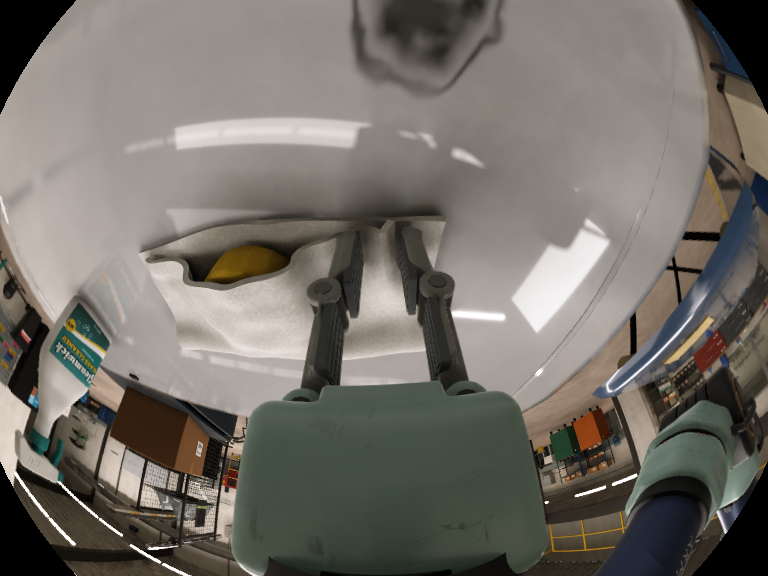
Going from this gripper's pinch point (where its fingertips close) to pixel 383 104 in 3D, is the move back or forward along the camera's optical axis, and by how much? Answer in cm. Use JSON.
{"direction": "back", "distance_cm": 3.6}

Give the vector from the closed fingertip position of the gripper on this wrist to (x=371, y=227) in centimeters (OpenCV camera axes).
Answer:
(-0.5, -2.0, 0.3)

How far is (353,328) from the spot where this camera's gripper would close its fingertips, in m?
0.072

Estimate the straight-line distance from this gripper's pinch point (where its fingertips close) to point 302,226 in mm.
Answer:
50

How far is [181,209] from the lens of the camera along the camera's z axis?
4.96 inches

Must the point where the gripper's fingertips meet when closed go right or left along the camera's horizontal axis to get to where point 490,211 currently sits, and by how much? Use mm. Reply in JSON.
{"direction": "right", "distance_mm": 66}

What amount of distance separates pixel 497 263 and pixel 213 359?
12.46 inches

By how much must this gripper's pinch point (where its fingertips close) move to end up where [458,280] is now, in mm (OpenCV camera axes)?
(55, 9, 42)

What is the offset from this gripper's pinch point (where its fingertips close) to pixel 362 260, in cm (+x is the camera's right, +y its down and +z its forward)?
(-1.1, -0.2, 1.3)

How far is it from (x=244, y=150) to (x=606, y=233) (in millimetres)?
260

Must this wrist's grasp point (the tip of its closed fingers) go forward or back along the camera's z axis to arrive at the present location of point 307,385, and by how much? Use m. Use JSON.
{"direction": "back", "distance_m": 0.056}

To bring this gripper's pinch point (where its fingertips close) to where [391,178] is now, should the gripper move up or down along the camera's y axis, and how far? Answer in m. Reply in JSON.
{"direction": "up", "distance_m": 0.044}

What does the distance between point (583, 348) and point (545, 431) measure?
744.0cm

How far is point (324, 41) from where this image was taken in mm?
75

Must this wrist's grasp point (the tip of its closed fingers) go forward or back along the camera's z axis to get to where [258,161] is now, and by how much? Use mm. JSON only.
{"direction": "back", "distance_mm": 22}

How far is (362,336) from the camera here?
190 mm

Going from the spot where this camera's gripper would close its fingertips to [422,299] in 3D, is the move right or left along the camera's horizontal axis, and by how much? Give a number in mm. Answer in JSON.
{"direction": "right", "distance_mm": 18}

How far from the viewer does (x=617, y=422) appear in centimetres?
530.5

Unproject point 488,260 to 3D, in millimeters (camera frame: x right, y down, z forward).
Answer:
(72, -19, 165)

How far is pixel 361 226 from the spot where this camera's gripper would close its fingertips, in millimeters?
24
